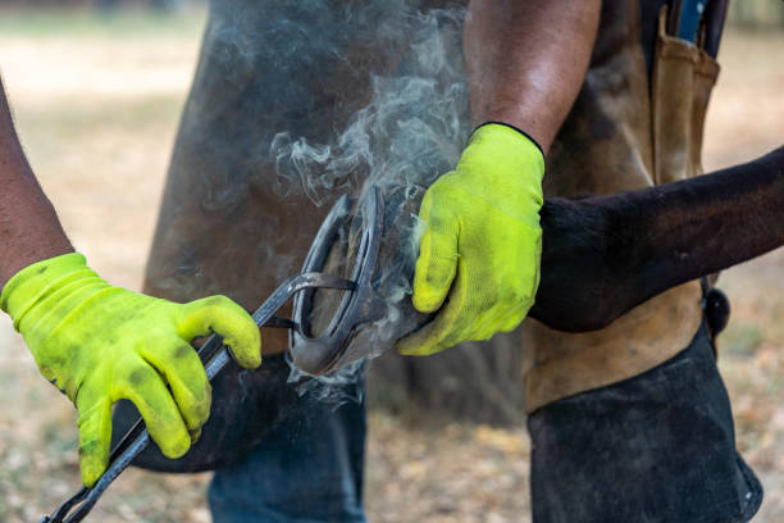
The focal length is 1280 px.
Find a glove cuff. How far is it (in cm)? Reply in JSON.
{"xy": [513, 128], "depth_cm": 116.2}
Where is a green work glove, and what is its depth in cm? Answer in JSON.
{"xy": [479, 241], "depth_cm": 107.6}
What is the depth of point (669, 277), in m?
1.144
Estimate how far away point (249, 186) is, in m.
1.307
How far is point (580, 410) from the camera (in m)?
1.204
